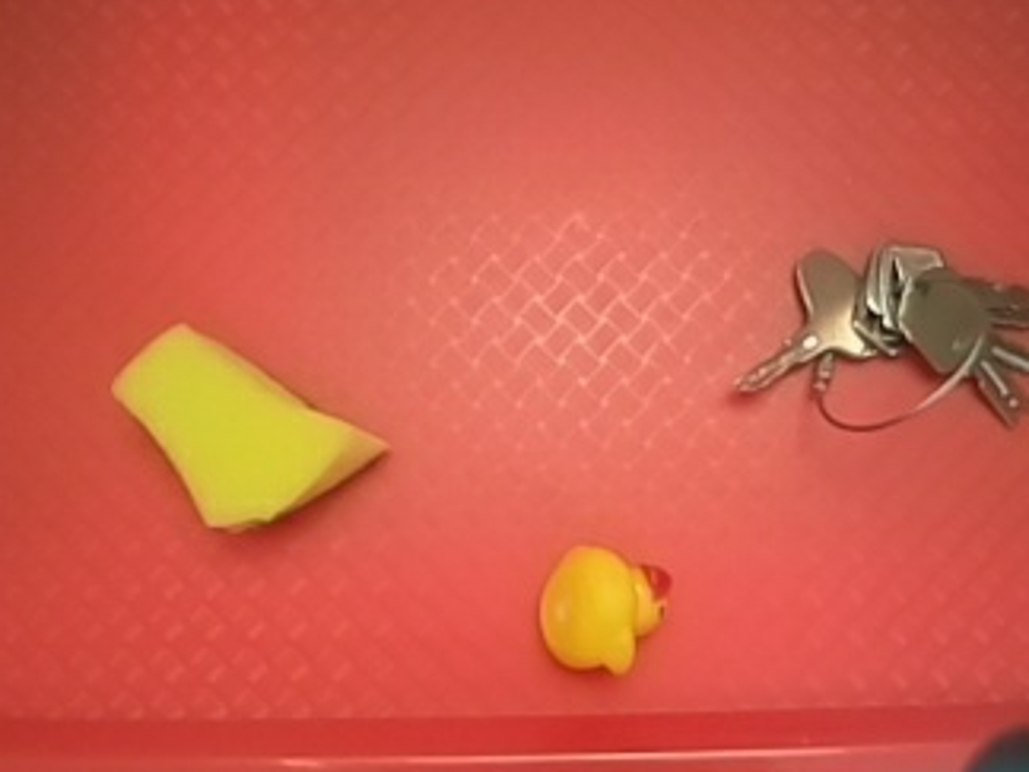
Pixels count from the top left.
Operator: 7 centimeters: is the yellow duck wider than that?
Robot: no
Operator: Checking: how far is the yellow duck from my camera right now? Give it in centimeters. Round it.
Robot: 26 centimeters
